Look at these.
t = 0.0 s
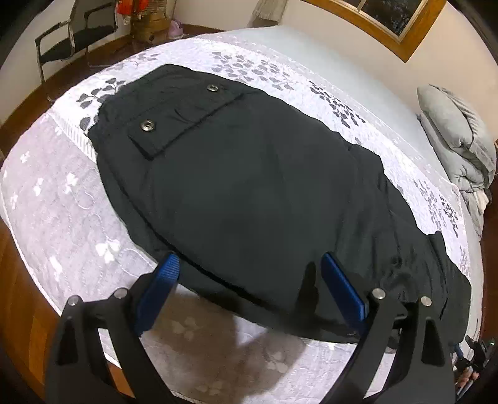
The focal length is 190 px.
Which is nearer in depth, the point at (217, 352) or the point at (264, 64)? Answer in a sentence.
For the point at (217, 352) versus the point at (264, 64), closer to the camera is the point at (217, 352).
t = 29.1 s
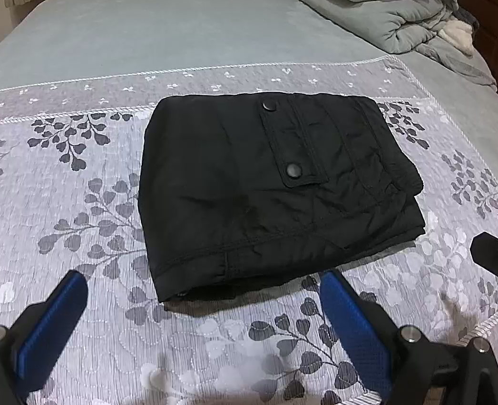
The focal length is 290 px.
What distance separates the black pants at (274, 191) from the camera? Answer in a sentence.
The distance from the camera to the black pants at (274, 191) is 11.2 inches.
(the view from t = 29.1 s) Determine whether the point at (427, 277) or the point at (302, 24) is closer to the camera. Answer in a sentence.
Measured from the camera, the closer of the point at (427, 277) and the point at (302, 24) is the point at (427, 277).
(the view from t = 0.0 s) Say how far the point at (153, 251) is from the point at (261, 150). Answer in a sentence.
In the real scene, the point at (153, 251) and the point at (261, 150) are separated by 4.9 inches, point to point.
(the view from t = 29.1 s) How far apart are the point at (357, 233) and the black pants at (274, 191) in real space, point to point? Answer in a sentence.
The distance from the point at (357, 233) to the black pants at (274, 191) is 3.6 inches.
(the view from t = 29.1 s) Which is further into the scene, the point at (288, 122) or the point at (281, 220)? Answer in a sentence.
Checking the point at (288, 122) against the point at (281, 220), the farther from the camera turns out to be the point at (288, 122).
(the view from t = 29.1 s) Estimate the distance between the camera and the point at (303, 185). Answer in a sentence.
The point at (303, 185) has a depth from the camera of 11.8 inches.
